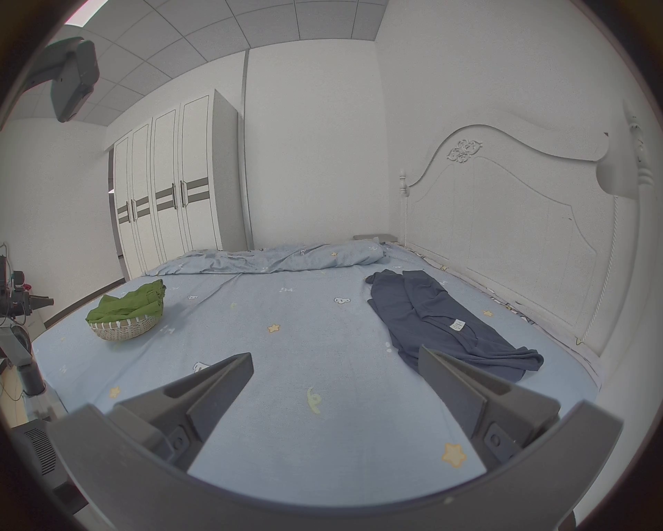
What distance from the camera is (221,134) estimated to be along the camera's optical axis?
1.251m

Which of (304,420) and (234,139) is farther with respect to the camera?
(234,139)

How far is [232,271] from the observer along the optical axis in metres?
0.897

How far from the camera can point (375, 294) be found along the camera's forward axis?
0.589 meters

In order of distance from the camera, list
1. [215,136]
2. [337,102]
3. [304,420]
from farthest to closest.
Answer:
[337,102], [215,136], [304,420]

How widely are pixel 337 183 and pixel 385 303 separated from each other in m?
1.576

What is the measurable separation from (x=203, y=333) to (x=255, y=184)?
1762 millimetres

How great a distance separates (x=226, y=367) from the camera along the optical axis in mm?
67

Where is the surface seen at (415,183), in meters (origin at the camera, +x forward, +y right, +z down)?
(1.044, 0.554, -0.543)

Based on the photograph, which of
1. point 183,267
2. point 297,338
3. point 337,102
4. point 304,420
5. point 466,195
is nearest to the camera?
point 304,420

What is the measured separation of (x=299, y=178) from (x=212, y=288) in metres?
1.464

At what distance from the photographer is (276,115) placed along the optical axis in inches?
59.60

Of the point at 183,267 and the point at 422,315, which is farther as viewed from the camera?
the point at 183,267

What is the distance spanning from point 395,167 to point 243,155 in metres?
1.561

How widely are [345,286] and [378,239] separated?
624 millimetres

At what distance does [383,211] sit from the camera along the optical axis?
1852mm

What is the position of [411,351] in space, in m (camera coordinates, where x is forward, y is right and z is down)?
(0.318, 0.162, 0.169)

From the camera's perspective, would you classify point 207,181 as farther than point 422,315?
Yes

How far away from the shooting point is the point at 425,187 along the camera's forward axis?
0.944m

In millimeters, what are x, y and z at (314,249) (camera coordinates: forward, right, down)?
(1043, -98, -99)

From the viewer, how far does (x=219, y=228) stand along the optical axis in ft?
4.491

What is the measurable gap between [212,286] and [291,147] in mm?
1620

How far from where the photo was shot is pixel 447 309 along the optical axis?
45.9cm
